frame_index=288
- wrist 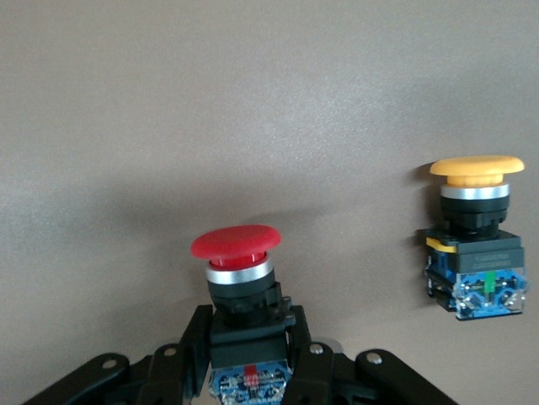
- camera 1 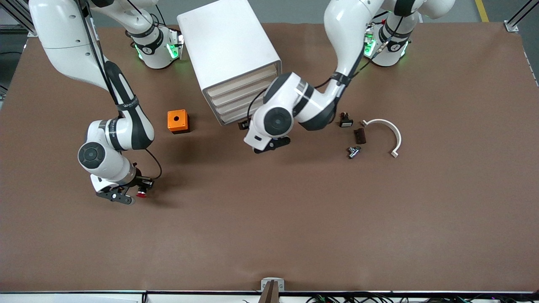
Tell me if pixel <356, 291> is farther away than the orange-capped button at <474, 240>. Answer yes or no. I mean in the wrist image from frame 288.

Yes.

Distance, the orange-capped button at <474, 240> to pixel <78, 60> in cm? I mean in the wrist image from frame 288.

~21.1cm.

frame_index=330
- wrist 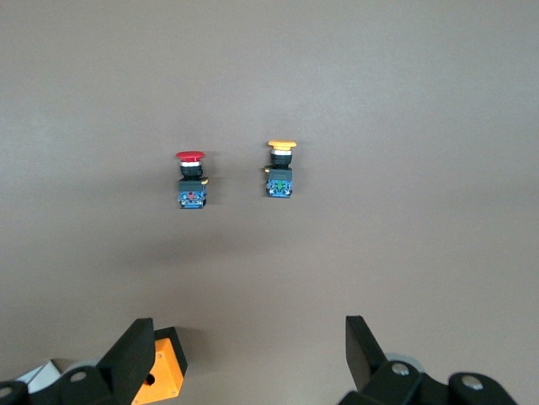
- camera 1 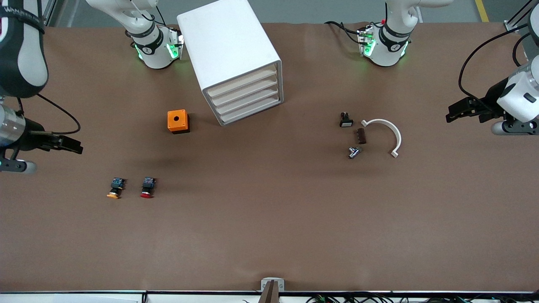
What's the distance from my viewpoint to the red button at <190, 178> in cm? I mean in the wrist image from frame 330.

~45.3cm.

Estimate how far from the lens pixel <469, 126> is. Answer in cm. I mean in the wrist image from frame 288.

~17.5cm.

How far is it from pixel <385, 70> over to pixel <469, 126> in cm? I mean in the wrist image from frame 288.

~5.5cm.

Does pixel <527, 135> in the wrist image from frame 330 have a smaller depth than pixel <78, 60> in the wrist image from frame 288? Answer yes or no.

No.

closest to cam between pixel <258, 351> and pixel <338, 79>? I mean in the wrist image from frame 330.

Pixel <338, 79>.

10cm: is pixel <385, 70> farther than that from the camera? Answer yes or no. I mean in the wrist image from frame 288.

Yes.

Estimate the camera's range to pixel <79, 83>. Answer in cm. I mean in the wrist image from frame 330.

~44.3cm.

